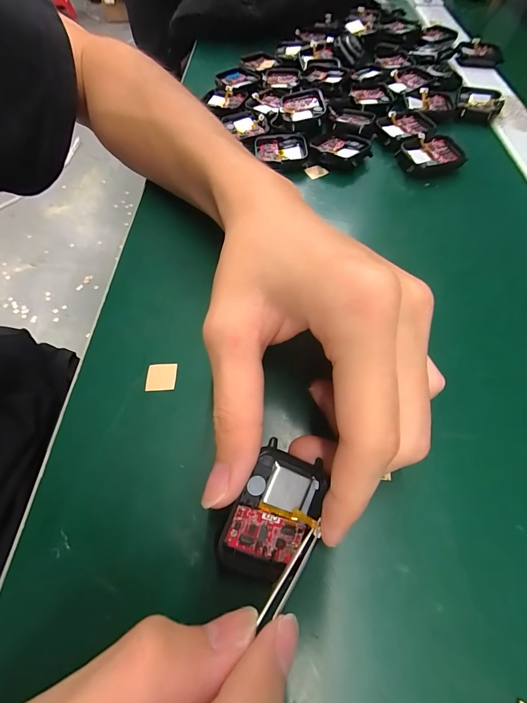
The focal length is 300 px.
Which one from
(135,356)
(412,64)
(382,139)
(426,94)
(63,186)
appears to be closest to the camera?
(135,356)

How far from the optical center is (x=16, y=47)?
0.196 metres

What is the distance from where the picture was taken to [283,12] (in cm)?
35.2

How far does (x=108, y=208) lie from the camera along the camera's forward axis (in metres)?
1.403

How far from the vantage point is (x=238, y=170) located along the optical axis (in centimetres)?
15.5

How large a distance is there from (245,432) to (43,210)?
1.764 m

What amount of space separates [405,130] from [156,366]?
0.286 m

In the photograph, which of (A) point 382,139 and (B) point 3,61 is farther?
(A) point 382,139

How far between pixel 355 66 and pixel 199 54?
25.3 centimetres

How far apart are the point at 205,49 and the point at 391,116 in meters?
0.328

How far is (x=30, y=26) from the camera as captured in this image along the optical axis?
20.0 cm

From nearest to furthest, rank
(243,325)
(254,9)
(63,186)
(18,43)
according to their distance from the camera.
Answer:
(243,325) < (18,43) < (254,9) < (63,186)

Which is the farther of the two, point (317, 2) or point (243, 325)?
point (317, 2)

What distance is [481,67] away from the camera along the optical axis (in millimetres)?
327

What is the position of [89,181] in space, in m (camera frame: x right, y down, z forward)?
(-0.917, -0.892, 1.606)

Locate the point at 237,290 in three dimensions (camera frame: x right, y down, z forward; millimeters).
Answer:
(-11, -24, 122)

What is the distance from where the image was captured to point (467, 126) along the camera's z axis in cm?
27.5

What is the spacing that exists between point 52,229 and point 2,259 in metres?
0.234

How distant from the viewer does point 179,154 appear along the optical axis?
0.181 m

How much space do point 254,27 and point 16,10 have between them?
0.932 feet

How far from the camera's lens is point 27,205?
54.15 inches

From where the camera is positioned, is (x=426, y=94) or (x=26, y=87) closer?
(x=26, y=87)

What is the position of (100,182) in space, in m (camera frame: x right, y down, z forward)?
(-0.832, -0.863, 1.556)
